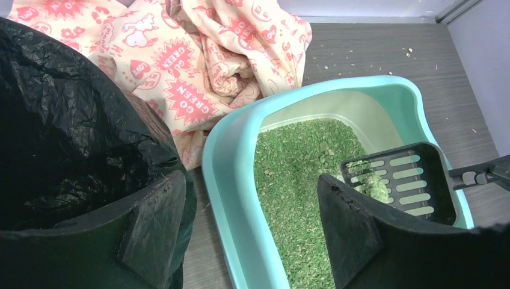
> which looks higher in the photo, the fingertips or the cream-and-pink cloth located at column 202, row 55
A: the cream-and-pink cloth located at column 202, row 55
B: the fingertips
A
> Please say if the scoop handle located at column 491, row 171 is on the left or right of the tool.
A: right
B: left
A
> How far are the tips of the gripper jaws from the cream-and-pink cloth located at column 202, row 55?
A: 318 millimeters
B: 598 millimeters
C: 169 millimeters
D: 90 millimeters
A
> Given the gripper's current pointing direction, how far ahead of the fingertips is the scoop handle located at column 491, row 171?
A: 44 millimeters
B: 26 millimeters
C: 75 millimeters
C
